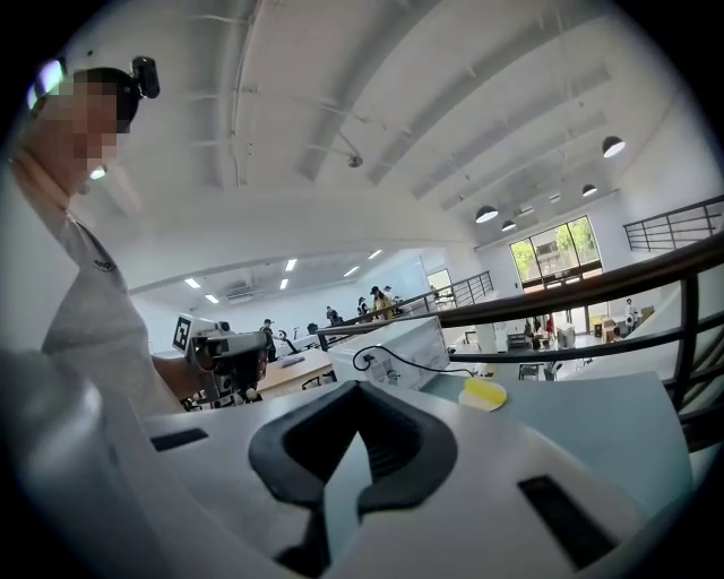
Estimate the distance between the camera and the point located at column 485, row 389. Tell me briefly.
Around 0.42 m.

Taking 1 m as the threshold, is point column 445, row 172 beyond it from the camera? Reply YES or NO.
YES

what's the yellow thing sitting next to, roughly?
a white box with a black cable

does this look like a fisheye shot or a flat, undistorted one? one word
fisheye

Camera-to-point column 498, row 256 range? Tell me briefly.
Roughly 5.65 m.

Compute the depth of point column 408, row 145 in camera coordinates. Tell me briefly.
Around 2.39 m.

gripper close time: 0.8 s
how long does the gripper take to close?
0.8 s

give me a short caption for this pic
gripper's view of a bright, busy workspace

